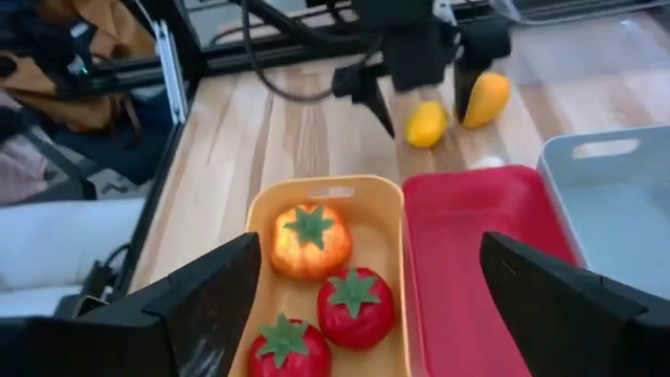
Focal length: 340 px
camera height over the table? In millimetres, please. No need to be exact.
335

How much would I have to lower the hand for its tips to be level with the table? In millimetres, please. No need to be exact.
234

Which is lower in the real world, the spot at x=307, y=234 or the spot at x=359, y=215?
spot at x=359, y=215

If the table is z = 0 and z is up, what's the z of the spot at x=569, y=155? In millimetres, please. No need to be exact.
56

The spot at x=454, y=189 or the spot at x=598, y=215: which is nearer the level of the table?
spot at x=598, y=215

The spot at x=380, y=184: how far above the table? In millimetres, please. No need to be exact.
74

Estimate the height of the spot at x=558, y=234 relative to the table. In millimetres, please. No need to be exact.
62

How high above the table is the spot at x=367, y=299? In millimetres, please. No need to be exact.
63

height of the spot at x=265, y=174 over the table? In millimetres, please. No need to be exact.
0

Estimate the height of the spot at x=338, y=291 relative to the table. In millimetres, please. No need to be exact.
65

